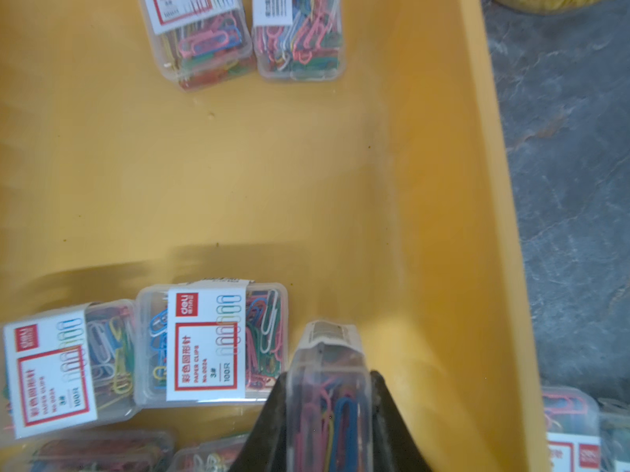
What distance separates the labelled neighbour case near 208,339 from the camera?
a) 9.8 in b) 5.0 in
b
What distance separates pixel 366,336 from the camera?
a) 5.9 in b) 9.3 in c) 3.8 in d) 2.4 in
a
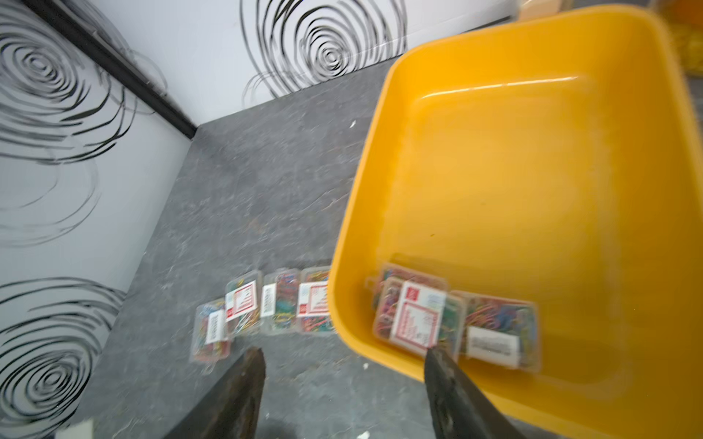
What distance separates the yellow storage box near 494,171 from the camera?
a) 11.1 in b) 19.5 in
a
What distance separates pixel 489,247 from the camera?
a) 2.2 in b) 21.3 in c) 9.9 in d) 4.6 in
c
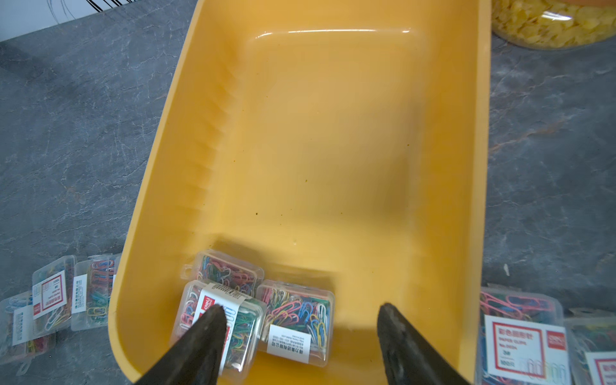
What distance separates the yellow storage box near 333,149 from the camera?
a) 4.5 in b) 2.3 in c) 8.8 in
c
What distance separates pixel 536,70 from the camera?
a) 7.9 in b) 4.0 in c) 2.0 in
a
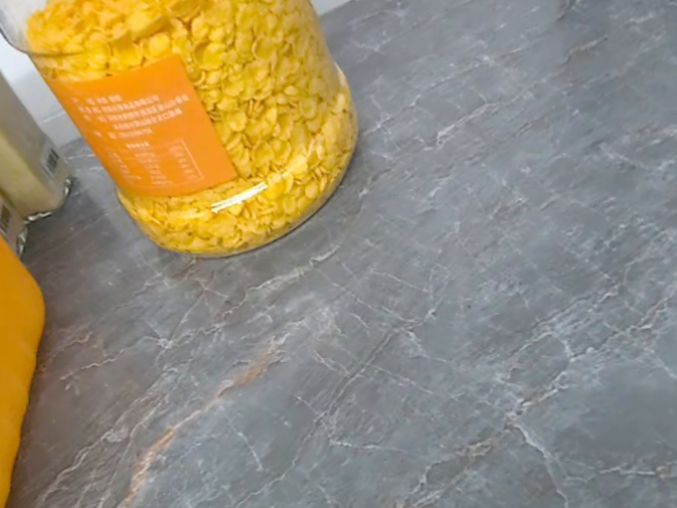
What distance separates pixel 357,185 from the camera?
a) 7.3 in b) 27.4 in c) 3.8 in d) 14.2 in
d
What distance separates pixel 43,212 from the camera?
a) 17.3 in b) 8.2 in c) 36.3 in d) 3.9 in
a
